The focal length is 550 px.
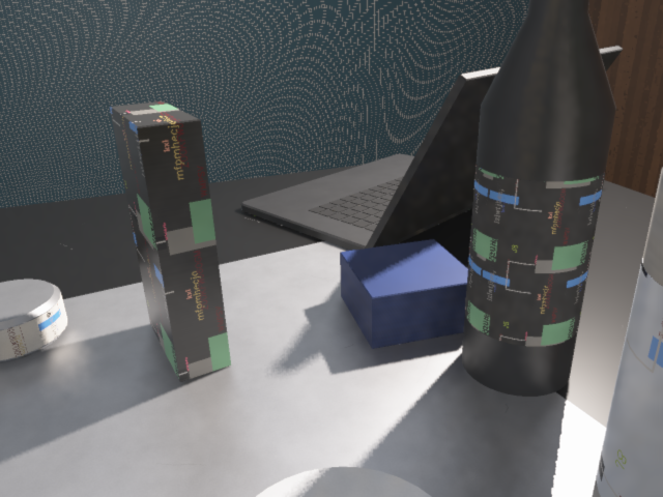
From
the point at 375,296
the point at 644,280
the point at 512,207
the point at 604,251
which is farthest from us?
the point at 604,251

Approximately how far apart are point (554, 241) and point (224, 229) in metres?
0.440

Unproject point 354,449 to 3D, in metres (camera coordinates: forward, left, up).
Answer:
(0.331, -0.014, -0.121)

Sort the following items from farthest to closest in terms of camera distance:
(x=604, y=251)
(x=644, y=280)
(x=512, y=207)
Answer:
(x=604, y=251) → (x=512, y=207) → (x=644, y=280)

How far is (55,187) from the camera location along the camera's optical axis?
255.1 centimetres

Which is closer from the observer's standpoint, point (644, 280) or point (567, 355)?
point (644, 280)

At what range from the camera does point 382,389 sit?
15.05 inches

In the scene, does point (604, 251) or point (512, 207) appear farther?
point (604, 251)

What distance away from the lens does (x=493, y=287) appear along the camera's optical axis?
1.156 ft

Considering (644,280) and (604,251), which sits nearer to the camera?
(644,280)

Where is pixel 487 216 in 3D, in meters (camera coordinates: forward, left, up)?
(0.342, -0.097, 0.020)

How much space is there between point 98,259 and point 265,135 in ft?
7.831

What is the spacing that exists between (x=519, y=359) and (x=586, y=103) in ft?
0.541

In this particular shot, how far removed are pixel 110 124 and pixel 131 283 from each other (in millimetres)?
2258

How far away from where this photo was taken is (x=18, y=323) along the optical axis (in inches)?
16.47

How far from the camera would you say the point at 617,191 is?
76.5cm

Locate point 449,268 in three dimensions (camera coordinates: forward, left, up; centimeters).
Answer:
(45.0, -9.6, -1.6)

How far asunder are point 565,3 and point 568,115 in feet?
0.195

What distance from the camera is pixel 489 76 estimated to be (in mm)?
465

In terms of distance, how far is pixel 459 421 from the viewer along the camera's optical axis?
1.150 ft

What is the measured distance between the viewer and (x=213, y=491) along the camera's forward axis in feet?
1.004

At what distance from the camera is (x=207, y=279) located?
0.379 meters

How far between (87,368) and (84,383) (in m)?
0.020
